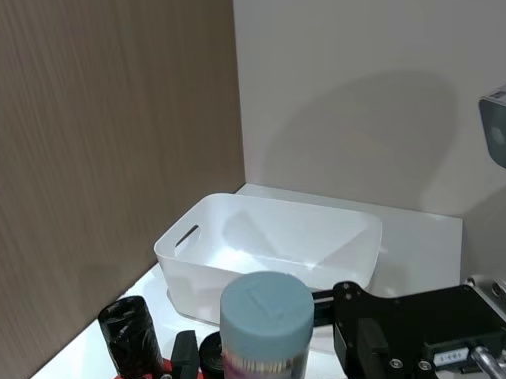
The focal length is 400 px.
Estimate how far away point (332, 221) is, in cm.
62.0
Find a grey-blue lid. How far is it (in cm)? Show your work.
Location: (265, 306)
Edges: (220, 316), (313, 316)
Apparent span = 313 − 220 = 93 px
Actual span ≈ 4.6 cm
Distance from the camera = focal length × actual span ÷ apparent span = 400 × 4.6 ÷ 93 = 19.8 cm
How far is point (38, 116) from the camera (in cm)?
45.6
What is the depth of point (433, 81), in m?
0.69
